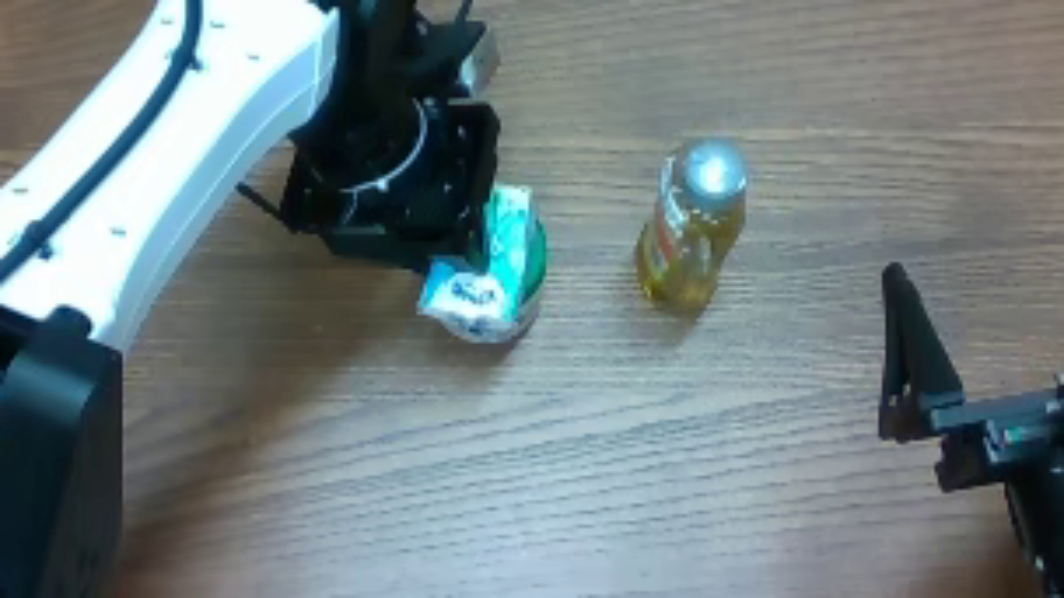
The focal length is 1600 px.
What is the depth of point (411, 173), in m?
0.731
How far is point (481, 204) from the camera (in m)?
0.734
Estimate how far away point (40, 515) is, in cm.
45.7
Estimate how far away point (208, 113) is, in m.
0.533
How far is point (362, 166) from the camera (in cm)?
71.3
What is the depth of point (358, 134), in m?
0.701
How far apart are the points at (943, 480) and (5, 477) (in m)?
0.446
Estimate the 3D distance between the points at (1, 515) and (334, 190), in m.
0.299
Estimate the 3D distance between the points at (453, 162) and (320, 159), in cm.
6.6
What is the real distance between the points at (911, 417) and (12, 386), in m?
0.406
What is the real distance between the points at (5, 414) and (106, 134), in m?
0.105
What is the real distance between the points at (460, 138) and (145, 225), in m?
0.272
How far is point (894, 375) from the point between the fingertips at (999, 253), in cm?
7.7
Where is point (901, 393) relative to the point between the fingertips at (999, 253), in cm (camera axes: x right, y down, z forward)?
-4.8, 6.5, -0.7
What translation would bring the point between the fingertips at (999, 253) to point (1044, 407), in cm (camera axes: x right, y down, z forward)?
-0.2, 6.3, -6.3
